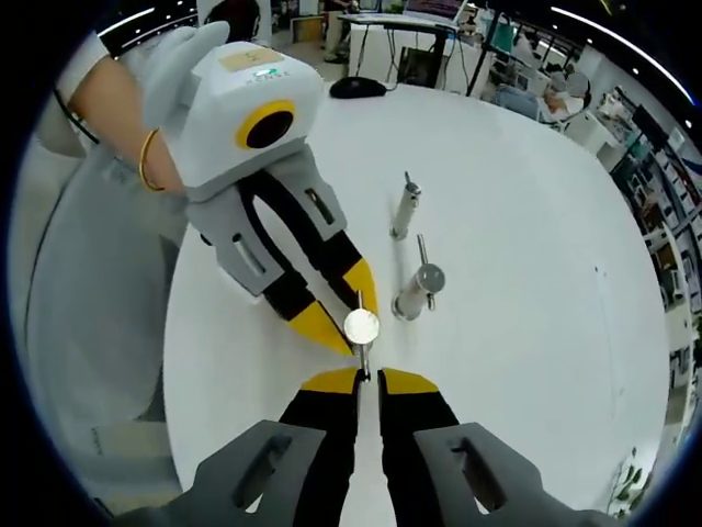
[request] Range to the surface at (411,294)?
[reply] ~6.0 inches.
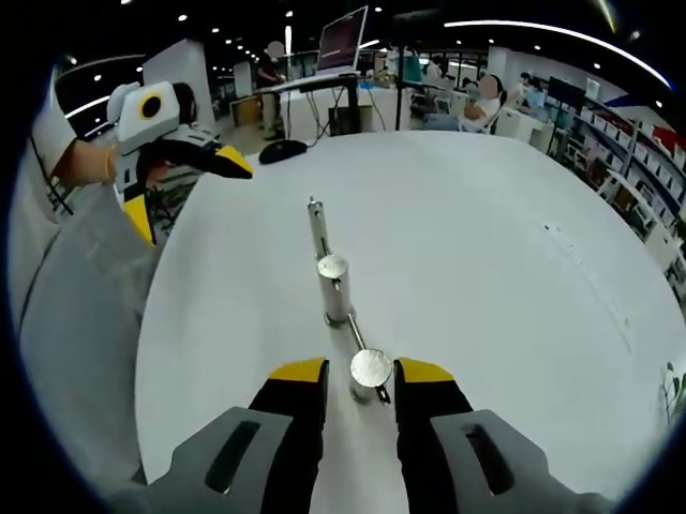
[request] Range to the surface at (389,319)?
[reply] ~7.3 inches.
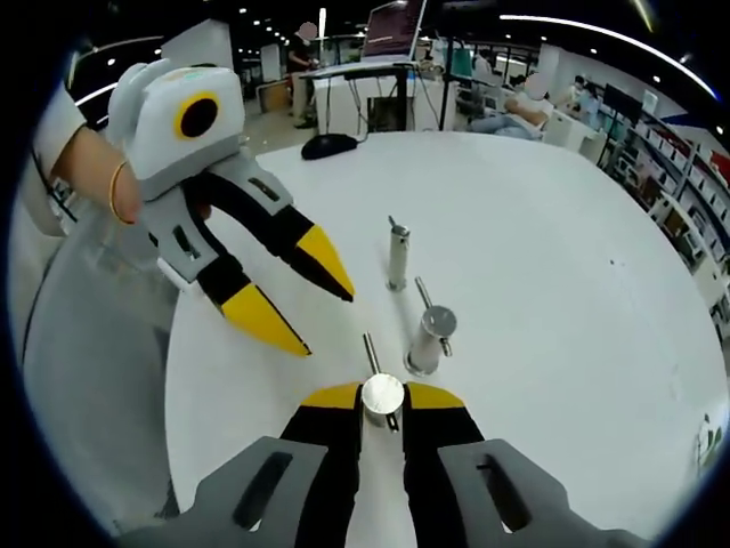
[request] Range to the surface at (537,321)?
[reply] ~7.5 inches.
